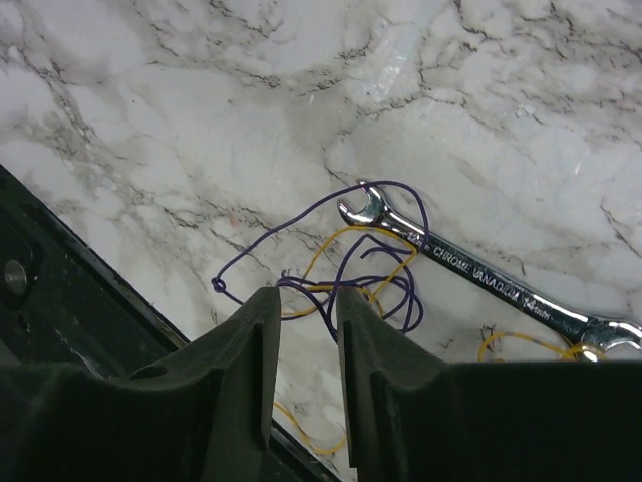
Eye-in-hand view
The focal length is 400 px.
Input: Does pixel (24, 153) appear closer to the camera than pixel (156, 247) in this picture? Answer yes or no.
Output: no
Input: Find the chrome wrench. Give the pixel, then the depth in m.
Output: (482, 276), 0.178 metres
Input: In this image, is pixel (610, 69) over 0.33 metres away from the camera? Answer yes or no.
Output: no
